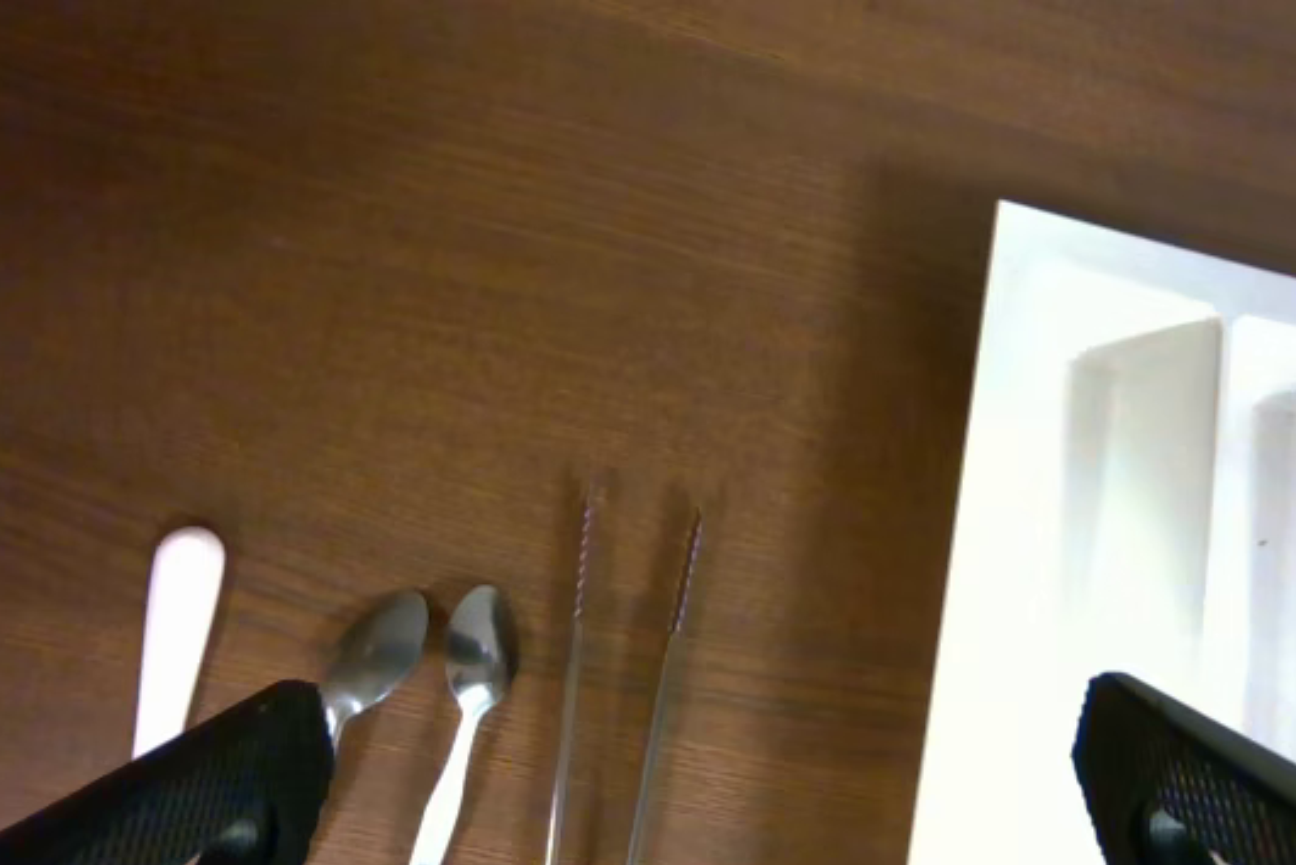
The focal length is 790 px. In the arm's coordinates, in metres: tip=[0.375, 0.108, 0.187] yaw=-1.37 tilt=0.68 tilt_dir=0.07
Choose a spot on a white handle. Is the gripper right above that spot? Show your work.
White handle: at (439, 824)
Spot straight below the gripper: (648, 652)
Error right in the picture ≈ -0.070 m
Error up in the picture ≈ -0.056 m
Picture right, in the arm's axes = (cos(yaw), sin(yaw)) = (cos(-1.37), sin(-1.37)) = (0.199, -0.980)
Picture up, in the arm's axes = (-sin(yaw), cos(yaw)) = (0.980, 0.199)
Move = error right × picture right + error up × picture up = -0.070 × (0.199, -0.980) + (-0.056) × (0.980, 0.199) = (-0.069, 0.057) m
Goal = tip + move = (0.375, 0.108) + (-0.069, 0.057) = (0.306, 0.165) m
Distance to move = √((-0.069)² + 0.057²) = 0.089 m
Lined up (within 0.02 m)? 0.089 ≥ 0.02, so no
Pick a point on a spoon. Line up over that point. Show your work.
Spoon: at (383, 637)
Spot straight below the gripper: (648, 652)
Error right in the picture ≈ -0.091 m
Error up in the picture ≈ 0.005 m
Picture right, in the arm's axes = (cos(yaw), sin(yaw)) = (cos(-1.37), sin(-1.37)) = (0.199, -0.980)
Picture up, in the arm's axes = (-sin(yaw), cos(yaw)) = (0.980, 0.199)
Move = error right × picture right + error up × picture up = -0.091 × (0.199, -0.980) + 0.005 × (0.980, 0.199) = (-0.013, 0.090) m
Goal = tip + move = (0.375, 0.108) + (-0.013, 0.090) = (0.362, 0.198) m
Distance to move = √((-0.013)² + 0.090²) = 0.091 m
Lined up before the move (within 0.02 m)? 0.091 ≥ 0.02, so no
